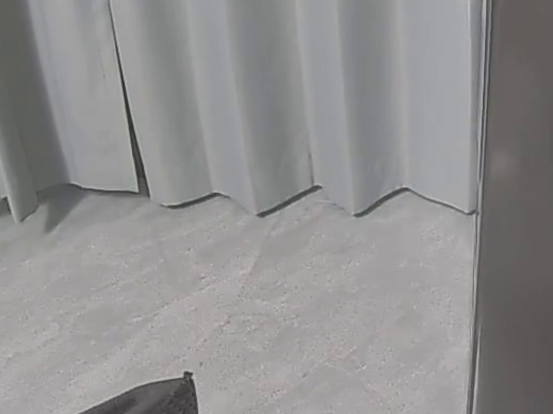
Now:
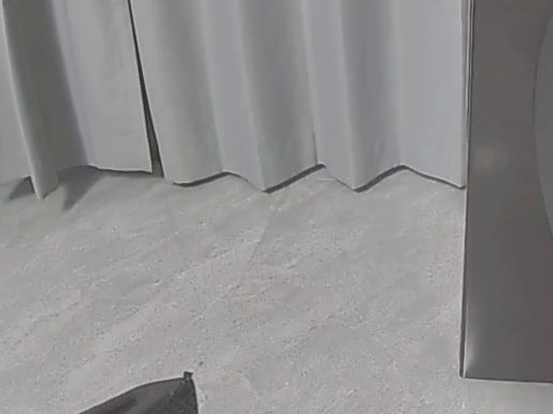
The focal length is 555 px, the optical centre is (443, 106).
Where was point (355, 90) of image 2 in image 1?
[354, 109]
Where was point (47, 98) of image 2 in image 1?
[26, 113]
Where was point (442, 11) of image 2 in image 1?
[449, 24]
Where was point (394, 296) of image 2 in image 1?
[395, 337]
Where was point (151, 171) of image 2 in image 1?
[137, 191]
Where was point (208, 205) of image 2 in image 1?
[196, 230]
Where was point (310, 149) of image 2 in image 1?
[306, 170]
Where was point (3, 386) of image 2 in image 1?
out of view
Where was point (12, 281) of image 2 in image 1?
out of view
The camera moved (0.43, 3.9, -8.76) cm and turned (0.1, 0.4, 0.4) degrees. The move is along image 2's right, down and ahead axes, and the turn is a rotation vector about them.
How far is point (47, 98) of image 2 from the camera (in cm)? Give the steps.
Same point in image 1: (26, 113)
Lens distortion: too large to triangulate
Estimated depth: about 103.2 cm
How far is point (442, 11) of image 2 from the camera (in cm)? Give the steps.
Same point in image 1: (449, 24)
Lens distortion: small
With the camera's turn undone = (449, 24) rotated by (-0.1, -0.4, -0.4) degrees = (445, 25)
Disparity in y = 25 - 11 = 14 px
Pixels from centre = 25 - 106 = -81 px
Depth = (focal length * move down - pixels from centre * move ahead) / disparity = (555 * 3.9 - (-81) * (-8.76)) / 14 = (2164.5 - 709.56) / 14 = 1454.94 / 14 = 103.9 cm
